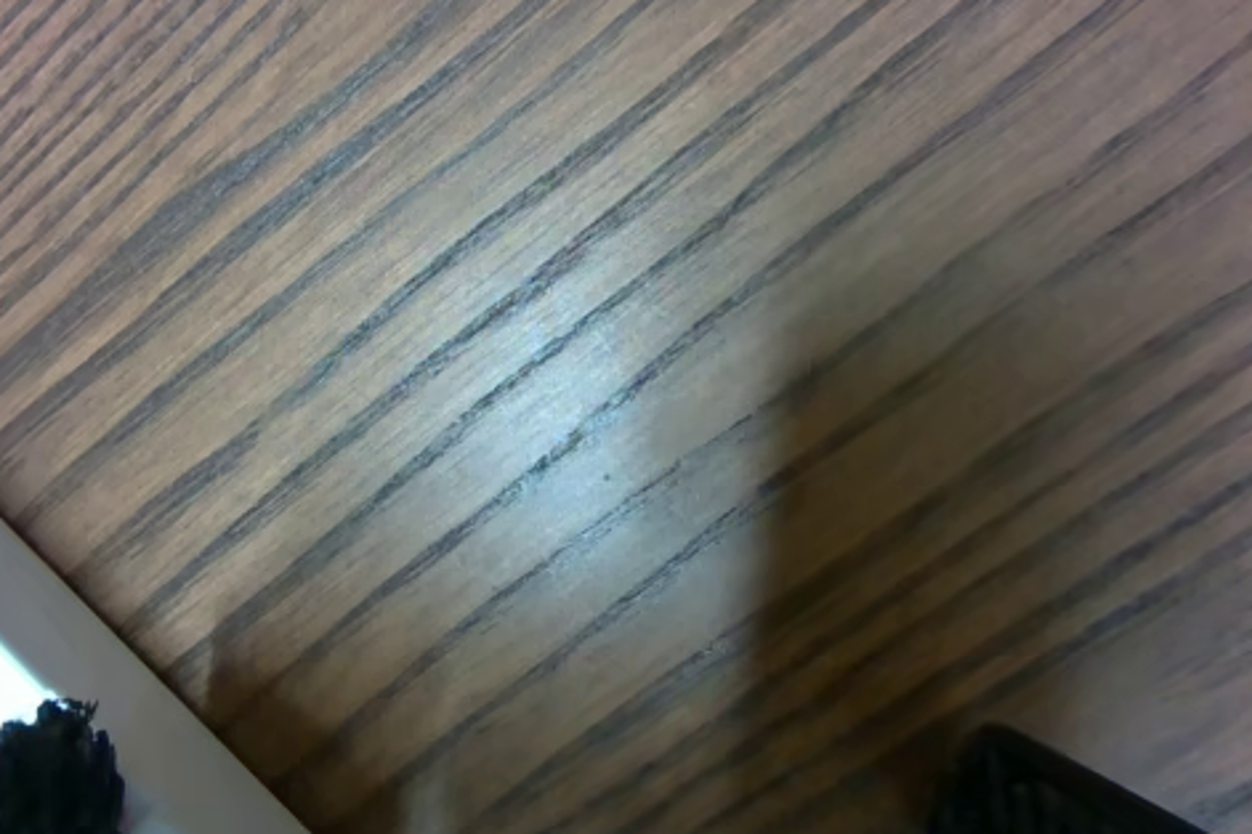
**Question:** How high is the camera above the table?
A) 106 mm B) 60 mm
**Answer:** A

